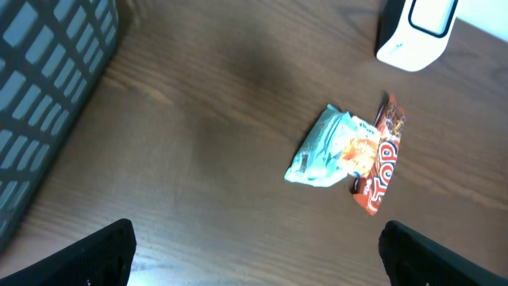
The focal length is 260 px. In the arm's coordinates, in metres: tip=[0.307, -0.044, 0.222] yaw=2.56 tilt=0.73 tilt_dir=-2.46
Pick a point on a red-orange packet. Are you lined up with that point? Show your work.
Red-orange packet: pixel (371, 186)
Spot straight below the gripper: (203, 212)
Offset right in the image ≈ 0.221 m
Offset up in the image ≈ 0.037 m
Image right, in the arm's axes = (cos(yaw), sin(yaw)) = (cos(2.56), sin(2.56)) = (-0.836, 0.549)
Image up, in the arm's axes = (-sin(yaw), cos(yaw)) = (-0.549, -0.836)
Move = offset right × image right + offset up × image up = 0.221 × (-0.836, 0.549) + 0.037 × (-0.549, -0.836) = (-0.205, 0.090) m
Goal = tip + move = (0.307, -0.044) + (-0.205, 0.090) = (0.102, 0.046) m
Length of the move = √((-0.205)² + 0.090²) = 0.224 m
Lined up (within 0.02 m)? 0.224 ≥ 0.02, so no
